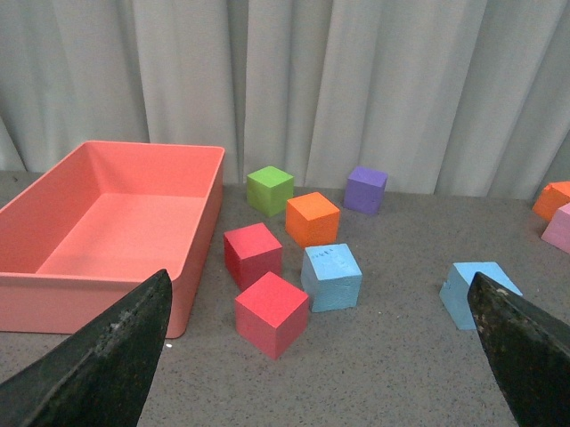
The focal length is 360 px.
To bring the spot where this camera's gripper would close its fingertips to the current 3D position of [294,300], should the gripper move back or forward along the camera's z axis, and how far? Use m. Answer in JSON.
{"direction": "forward", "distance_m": 0.289}

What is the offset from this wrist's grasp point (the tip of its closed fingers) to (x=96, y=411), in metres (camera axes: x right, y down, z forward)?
(-0.046, 0.018, -0.035)

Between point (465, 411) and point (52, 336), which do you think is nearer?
point (465, 411)

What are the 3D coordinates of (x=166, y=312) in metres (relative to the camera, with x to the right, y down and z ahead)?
(-0.032, 0.025, 0.096)

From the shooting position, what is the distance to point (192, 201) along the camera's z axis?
25.76 inches

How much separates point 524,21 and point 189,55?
0.546m

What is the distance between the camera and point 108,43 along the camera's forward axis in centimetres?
59.1

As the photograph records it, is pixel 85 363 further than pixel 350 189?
No

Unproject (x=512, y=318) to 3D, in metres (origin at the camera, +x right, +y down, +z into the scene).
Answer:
(0.053, 0.023, 0.081)

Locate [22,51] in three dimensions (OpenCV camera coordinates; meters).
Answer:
(-0.451, -0.289, 0.607)

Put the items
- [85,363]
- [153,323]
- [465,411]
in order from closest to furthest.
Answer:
1. [85,363]
2. [153,323]
3. [465,411]

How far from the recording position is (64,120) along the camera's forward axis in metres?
0.680

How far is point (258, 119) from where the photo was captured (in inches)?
25.51

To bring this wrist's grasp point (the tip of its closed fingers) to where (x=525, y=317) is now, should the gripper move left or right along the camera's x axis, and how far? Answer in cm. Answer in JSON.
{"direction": "right", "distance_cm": 4.3}

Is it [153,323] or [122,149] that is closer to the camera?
[153,323]

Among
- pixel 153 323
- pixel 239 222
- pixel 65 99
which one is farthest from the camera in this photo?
pixel 65 99

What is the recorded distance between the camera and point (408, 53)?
23.20 inches

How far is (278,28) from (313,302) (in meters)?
0.425

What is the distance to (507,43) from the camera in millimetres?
585

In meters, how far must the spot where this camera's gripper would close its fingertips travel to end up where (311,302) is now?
0.362

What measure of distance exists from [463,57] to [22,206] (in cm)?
70.2

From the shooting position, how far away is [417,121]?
645mm

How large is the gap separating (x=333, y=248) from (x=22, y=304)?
356mm

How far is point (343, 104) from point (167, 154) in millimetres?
321

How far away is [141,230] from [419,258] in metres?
0.448

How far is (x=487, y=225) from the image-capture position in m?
0.645

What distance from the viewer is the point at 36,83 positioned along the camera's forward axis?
639 mm
